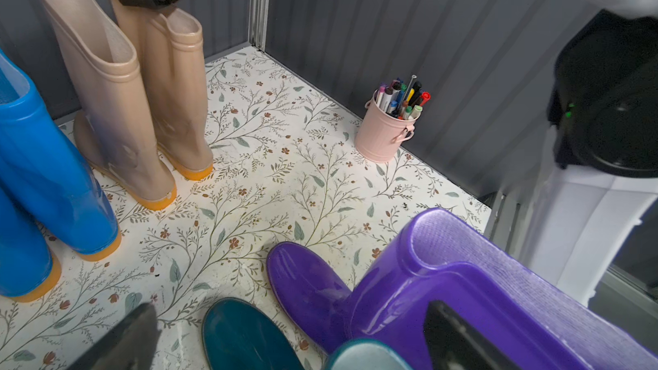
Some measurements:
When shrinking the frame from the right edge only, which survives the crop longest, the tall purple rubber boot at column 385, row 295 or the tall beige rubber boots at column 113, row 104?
the tall beige rubber boots
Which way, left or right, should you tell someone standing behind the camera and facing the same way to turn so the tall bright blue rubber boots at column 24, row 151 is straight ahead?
left
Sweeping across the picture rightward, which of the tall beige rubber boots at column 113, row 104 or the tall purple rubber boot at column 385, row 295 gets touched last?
the tall purple rubber boot
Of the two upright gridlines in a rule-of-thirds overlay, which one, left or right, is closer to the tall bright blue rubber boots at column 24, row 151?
left
